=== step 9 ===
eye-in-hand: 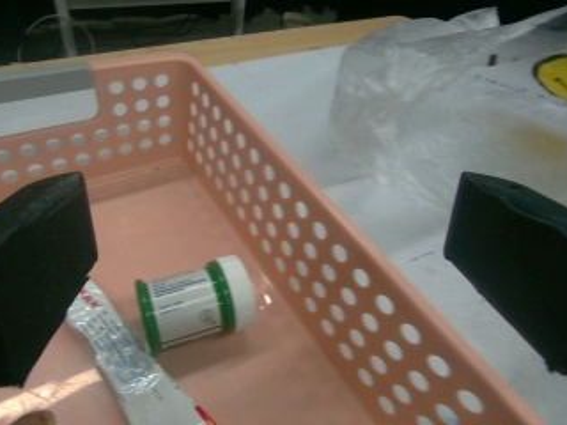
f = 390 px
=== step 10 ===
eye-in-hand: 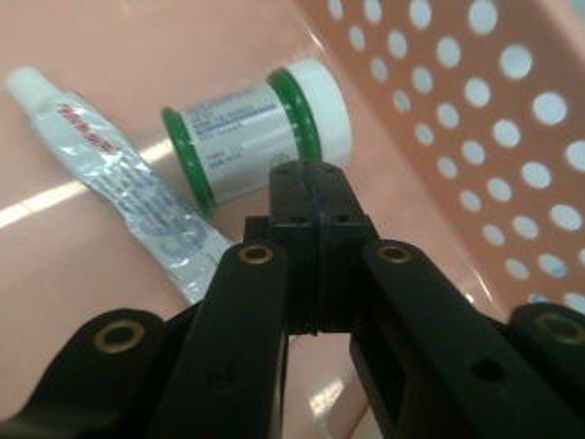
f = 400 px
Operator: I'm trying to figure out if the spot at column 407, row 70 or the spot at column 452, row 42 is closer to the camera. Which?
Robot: The spot at column 452, row 42 is closest.
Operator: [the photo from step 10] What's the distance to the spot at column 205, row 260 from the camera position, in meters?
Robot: 0.139 meters from the camera.
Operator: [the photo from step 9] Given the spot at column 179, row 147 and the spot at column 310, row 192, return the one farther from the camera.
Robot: The spot at column 179, row 147 is deeper.
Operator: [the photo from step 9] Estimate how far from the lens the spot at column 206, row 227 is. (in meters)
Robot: It's roughly 0.259 meters from the lens.
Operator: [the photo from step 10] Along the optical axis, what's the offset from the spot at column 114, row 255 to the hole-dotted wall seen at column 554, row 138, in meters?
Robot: Roughly -0.037 meters.
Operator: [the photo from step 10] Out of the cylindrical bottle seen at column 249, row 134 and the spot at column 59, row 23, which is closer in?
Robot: the cylindrical bottle seen at column 249, row 134
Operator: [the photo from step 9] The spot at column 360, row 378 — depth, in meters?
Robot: I'd say 0.195 meters.
